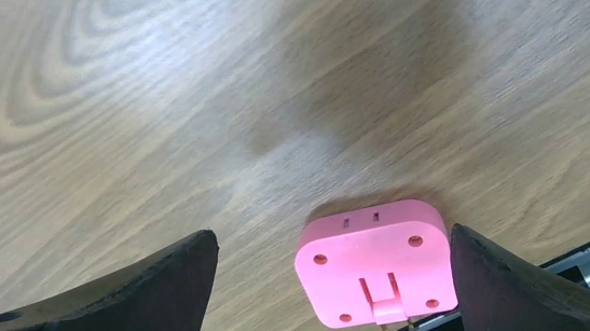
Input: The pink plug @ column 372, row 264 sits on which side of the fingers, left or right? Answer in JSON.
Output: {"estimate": "right"}
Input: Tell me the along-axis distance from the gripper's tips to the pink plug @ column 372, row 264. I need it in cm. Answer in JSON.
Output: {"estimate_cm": 0.7}
